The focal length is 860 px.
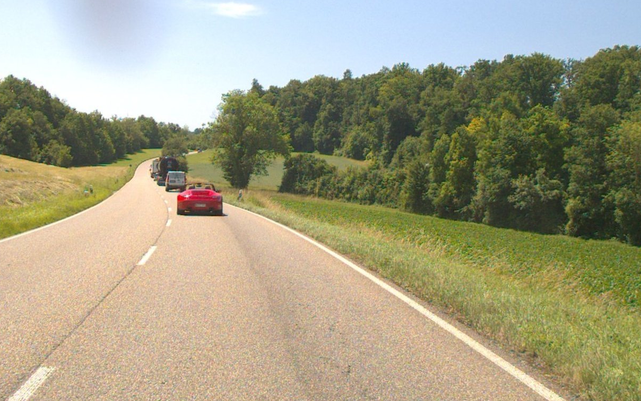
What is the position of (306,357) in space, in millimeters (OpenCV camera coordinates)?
(-119, 1270, 7330)

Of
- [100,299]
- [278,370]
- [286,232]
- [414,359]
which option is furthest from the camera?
[286,232]

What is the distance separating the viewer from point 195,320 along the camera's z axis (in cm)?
919

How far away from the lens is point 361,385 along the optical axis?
21.2 feet

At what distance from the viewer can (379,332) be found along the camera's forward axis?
873 centimetres

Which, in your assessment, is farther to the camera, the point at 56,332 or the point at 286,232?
the point at 286,232

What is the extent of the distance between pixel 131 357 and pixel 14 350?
109cm

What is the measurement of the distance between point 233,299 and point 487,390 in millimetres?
4976

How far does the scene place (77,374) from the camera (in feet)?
21.5

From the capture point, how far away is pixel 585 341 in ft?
25.6

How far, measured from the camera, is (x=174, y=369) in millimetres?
6784

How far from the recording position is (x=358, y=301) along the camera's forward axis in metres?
10.9

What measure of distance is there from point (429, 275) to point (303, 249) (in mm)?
6005

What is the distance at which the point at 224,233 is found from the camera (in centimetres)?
2343

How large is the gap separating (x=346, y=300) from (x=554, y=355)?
3.80 metres

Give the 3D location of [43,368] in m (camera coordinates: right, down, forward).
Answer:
(-2.18, 1.26, 6.66)

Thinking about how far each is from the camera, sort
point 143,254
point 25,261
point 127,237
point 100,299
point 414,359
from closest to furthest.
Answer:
point 414,359 → point 100,299 → point 25,261 → point 143,254 → point 127,237

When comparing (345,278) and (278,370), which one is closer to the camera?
(278,370)

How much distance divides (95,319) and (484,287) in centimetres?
518

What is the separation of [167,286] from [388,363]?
5.43m

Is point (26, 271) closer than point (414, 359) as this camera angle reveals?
No

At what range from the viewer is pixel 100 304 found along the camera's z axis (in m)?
10.2

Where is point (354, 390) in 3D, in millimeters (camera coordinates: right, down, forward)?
(243, 1298, 6231)
